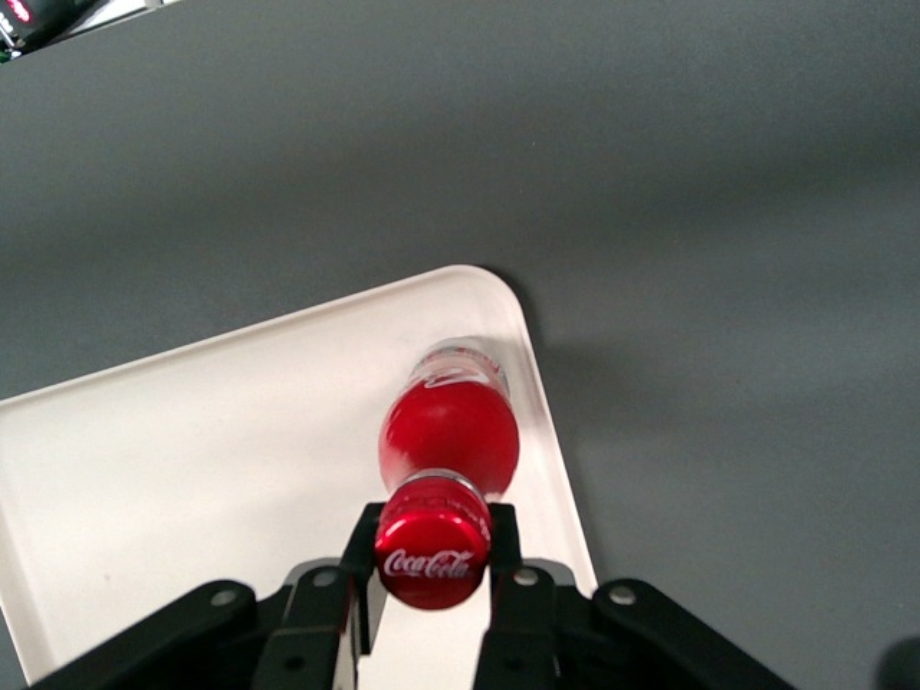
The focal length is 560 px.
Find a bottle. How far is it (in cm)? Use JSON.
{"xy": [449, 446], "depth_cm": 17.0}
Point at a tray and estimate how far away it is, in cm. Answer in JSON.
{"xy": [167, 473], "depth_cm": 33.6}
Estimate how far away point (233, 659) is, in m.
0.097
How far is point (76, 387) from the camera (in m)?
0.337
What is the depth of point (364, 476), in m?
0.322
